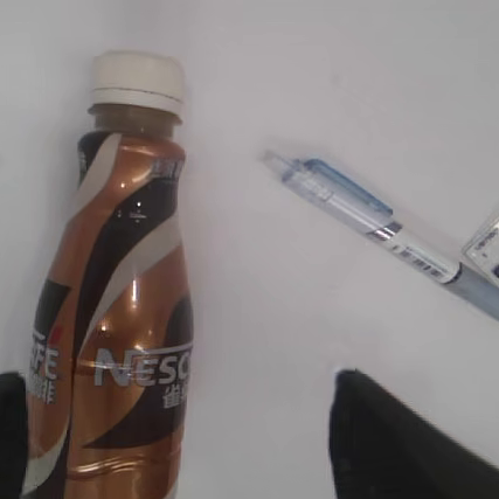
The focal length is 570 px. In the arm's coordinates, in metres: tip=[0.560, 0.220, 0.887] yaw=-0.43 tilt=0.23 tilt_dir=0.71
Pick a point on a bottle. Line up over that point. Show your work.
Bottle: at (123, 339)
Where the gripper would land: (156, 326)
Offset right in the image ~ -0.011 m
Offset up in the image ~ -0.003 m
Image right, in the arm's axes = (cos(yaw), sin(yaw)) = (cos(-0.43), sin(-0.43)) = (0.909, -0.417)
Image up, in the arm's axes = (-sin(yaw), cos(yaw)) = (0.417, 0.909)
Move = offset right * image right + offset up * image up = -0.011 * (0.909, -0.417) + (-0.003) * (0.417, 0.909) = (-0.011, 0.002) m
Target = tip + move = (0.560, 0.220) + (-0.011, 0.002) = (0.549, 0.222) m
Distance to move = sqrt((-0.011)**2 + 0.002**2) = 0.011 m
Already lined up (within 0.02 m)? 0.011 < 0.02, so yes
